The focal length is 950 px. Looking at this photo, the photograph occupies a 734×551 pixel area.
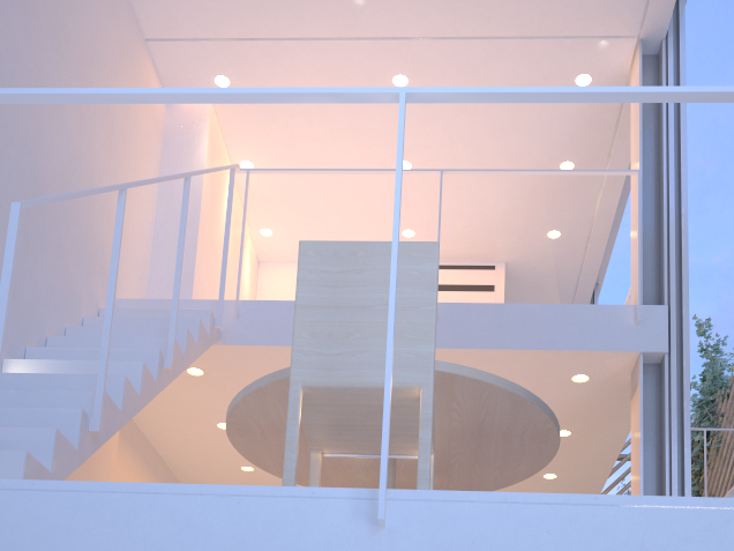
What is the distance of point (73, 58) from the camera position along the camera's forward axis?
3224 mm

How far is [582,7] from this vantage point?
371cm

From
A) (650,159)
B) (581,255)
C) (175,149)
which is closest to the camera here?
(650,159)

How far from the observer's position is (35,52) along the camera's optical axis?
9.67ft

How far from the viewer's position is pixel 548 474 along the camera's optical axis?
4105 mm

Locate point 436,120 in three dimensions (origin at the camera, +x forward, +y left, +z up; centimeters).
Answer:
(419, -27, 56)

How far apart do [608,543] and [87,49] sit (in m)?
2.75

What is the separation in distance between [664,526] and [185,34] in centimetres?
324

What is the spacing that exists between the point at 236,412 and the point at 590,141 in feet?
9.41

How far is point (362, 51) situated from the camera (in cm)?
393

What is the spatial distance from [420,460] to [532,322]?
2.08m

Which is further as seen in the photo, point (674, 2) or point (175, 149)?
point (175, 149)

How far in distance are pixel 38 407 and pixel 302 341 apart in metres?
0.98

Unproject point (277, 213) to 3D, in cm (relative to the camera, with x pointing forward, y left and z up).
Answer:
(475, 41, 25)

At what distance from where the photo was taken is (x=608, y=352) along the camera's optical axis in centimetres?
319

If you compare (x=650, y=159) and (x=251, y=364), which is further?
(x=650, y=159)

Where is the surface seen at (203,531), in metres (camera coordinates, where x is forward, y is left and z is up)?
(1.04, 0.18, -0.27)

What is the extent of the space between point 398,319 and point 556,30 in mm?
2673

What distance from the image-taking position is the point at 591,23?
3764 mm

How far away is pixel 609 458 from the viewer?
12.9ft

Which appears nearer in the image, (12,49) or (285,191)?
(12,49)

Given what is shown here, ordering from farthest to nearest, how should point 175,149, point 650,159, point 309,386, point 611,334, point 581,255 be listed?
1. point 581,255
2. point 175,149
3. point 650,159
4. point 611,334
5. point 309,386

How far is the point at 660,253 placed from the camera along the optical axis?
135 inches
